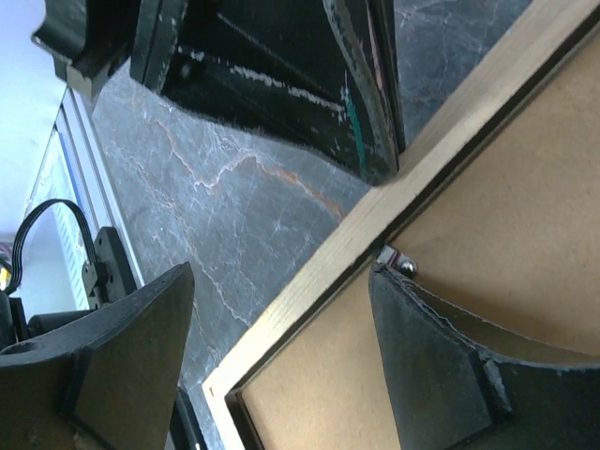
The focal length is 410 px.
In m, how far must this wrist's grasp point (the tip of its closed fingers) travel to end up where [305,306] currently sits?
0.026

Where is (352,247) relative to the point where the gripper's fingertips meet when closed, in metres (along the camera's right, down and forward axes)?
(0.027, -0.009, 0.003)

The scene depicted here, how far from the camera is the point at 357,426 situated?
0.159 metres

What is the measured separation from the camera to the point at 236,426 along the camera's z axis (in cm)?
19.7

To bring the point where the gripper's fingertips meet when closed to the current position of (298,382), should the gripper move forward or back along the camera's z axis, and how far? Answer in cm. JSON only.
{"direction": "forward", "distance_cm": 3.2}

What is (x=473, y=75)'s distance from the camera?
124mm

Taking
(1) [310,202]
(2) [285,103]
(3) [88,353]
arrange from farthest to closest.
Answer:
1. (1) [310,202]
2. (2) [285,103]
3. (3) [88,353]

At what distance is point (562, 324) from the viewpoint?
0.377ft

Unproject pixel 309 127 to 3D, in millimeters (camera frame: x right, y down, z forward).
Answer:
(3, -31, 128)

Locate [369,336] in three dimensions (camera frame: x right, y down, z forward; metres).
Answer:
(0.027, 0.043, 0.157)

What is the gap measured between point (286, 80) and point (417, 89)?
0.070 meters

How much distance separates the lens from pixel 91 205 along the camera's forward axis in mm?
385

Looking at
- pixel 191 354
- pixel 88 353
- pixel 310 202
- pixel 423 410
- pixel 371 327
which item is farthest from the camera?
pixel 191 354

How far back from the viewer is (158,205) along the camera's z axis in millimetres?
295

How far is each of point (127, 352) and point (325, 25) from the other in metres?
0.087

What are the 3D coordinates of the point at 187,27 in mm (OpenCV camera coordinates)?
(-27, -47, 95)

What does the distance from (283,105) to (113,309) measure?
75 mm

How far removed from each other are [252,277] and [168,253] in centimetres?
9.3

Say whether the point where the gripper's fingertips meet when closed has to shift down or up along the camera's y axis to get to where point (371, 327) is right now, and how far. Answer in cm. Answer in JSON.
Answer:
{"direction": "down", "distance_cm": 2.2}

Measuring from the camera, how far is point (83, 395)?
0.066 metres

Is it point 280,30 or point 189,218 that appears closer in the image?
point 280,30

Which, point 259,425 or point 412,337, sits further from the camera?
point 259,425

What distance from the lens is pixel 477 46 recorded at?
144mm

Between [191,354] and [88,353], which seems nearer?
[88,353]

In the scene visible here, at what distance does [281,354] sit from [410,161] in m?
0.107

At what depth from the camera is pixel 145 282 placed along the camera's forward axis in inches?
12.01

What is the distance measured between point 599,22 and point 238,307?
193mm
